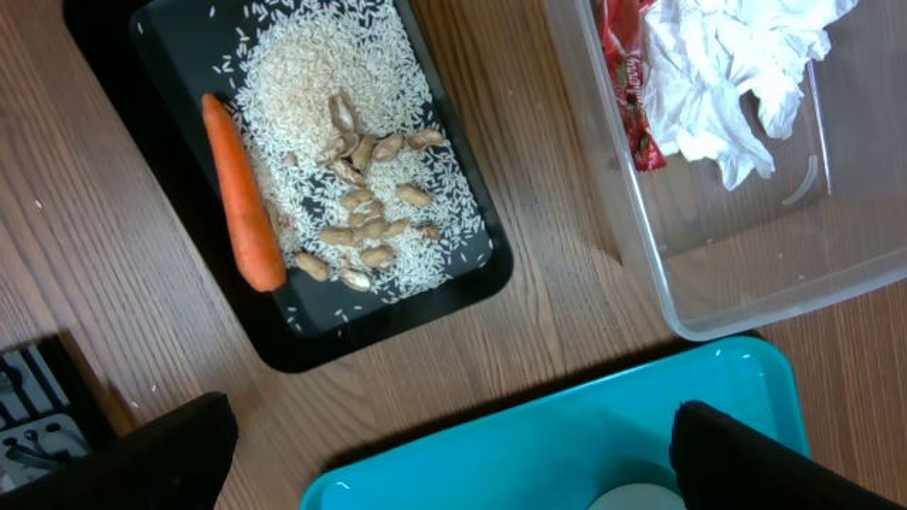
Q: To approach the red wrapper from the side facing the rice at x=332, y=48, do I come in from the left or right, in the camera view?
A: Left
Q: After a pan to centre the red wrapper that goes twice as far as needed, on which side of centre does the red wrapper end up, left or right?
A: Left
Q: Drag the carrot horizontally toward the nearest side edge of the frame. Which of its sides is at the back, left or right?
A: Right
